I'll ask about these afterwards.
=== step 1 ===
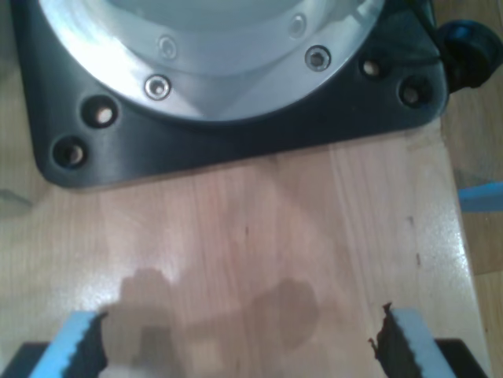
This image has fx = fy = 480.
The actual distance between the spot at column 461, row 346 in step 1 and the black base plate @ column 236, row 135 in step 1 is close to 3 inches.
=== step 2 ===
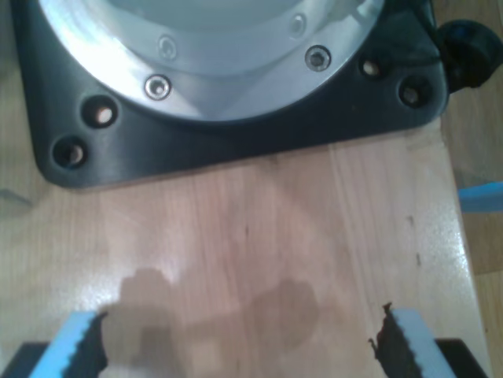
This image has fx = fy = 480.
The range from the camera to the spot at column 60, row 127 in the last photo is 7 inches.
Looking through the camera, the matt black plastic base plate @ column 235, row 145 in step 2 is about 6 inches away.
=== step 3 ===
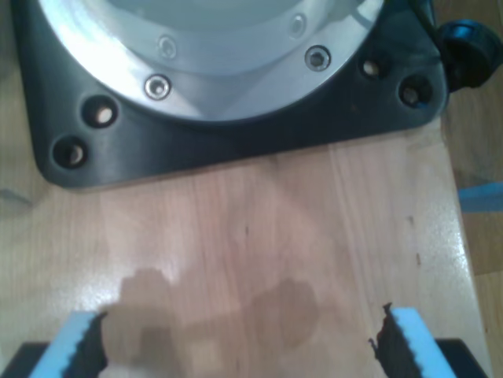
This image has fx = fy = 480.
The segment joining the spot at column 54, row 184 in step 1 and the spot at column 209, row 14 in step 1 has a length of 4 inches.
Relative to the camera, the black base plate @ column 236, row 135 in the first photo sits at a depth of 6 inches.
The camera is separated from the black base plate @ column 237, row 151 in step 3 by 7 inches.
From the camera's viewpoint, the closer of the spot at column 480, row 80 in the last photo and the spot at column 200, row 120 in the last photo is the spot at column 200, row 120 in the last photo.
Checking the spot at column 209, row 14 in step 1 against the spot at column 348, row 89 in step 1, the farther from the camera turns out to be the spot at column 348, row 89 in step 1.
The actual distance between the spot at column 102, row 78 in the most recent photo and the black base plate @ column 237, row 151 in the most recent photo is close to 2 inches.
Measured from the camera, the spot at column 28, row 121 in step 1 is 7 inches away.
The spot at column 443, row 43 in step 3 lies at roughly 6 inches from the camera.
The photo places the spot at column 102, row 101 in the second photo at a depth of 7 inches.
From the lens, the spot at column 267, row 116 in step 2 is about 6 inches away.
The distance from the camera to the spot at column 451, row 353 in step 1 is 5 inches.
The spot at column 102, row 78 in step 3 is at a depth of 6 inches.
